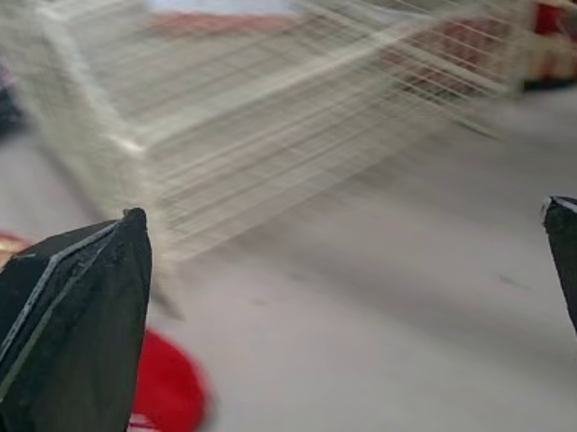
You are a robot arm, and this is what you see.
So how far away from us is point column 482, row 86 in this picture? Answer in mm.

411 millimeters

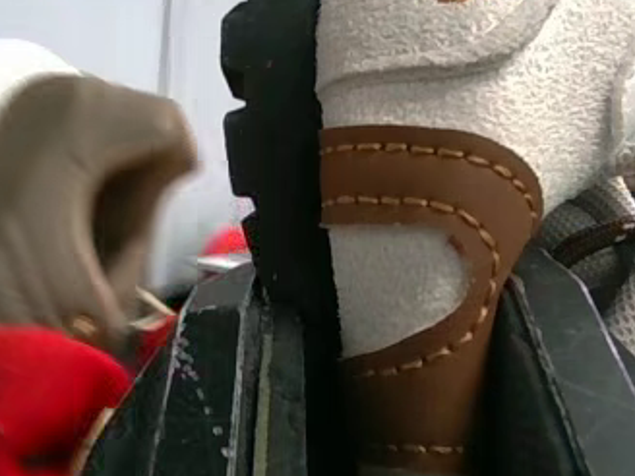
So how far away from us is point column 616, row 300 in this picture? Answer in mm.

92 millimeters

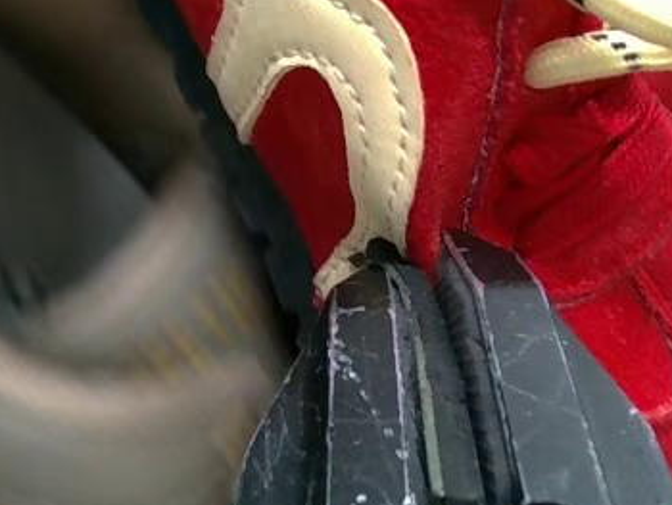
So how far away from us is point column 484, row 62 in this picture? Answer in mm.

82 millimeters

